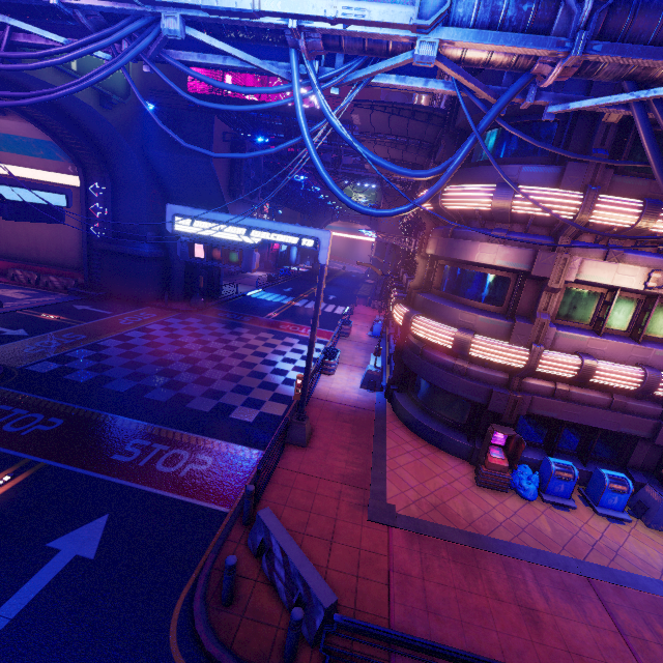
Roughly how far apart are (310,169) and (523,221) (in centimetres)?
3216

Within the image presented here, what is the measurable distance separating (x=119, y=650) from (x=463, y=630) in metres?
6.39

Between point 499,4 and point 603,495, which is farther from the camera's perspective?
point 603,495

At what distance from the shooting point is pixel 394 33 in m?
5.99

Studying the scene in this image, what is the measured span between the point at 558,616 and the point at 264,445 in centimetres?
876

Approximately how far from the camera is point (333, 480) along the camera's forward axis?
1019 centimetres

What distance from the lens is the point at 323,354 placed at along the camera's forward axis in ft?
56.0

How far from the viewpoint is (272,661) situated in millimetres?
5711

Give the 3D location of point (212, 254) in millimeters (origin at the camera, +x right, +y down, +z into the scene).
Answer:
(-3802, -2474, 10625)

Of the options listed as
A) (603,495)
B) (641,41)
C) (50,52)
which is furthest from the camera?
(603,495)

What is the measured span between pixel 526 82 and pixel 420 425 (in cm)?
1099

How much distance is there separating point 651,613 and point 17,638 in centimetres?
1294

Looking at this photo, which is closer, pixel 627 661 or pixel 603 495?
pixel 627 661

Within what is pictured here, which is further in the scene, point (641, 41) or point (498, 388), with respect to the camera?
point (498, 388)

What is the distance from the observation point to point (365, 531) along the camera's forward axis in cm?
856

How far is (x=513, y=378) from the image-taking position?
37.3ft

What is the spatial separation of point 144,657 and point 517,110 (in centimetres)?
1587

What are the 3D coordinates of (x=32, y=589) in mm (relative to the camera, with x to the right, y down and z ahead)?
(-5698, 4928, 6320)

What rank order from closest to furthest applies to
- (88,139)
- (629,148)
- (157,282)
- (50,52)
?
1. (50,52)
2. (629,148)
3. (88,139)
4. (157,282)

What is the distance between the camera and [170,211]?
1045cm

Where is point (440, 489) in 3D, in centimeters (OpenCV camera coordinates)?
(348, 503, 1056)

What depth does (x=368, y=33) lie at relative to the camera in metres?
6.09

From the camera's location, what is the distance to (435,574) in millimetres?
7742
